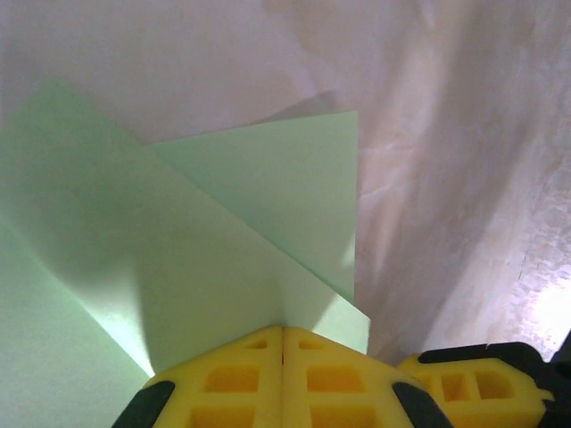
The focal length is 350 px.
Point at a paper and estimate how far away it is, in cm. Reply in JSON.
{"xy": [173, 275], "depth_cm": 7.0}
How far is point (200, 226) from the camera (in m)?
0.071
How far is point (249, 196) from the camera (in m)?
0.077
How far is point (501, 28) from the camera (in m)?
0.135
